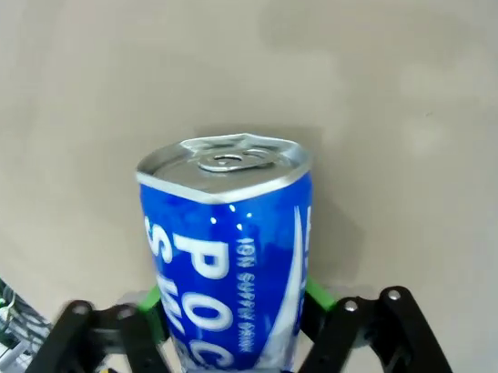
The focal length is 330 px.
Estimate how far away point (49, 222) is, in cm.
21.3
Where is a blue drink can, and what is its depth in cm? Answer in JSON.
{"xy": [227, 199], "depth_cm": 7.3}
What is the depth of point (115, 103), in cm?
15.4
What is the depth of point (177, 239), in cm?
8.1
